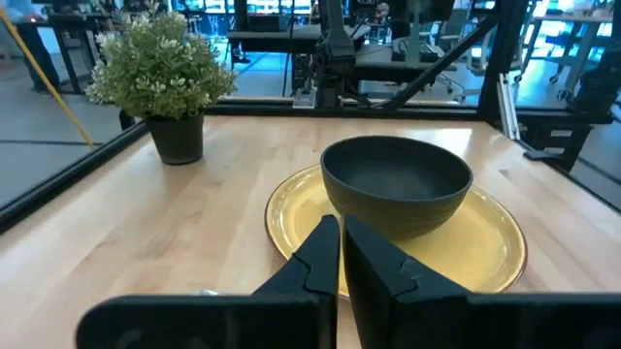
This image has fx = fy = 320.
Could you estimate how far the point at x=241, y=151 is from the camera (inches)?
About 21.8 inches from the camera.
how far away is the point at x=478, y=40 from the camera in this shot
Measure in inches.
It's about 26.0 inches away.
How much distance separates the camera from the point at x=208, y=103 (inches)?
Its depth is about 17.4 inches.
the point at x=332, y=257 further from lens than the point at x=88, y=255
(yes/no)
No
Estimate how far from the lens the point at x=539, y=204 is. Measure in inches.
Close to 16.3 inches.
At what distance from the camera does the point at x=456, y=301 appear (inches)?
That's 1.5 inches.
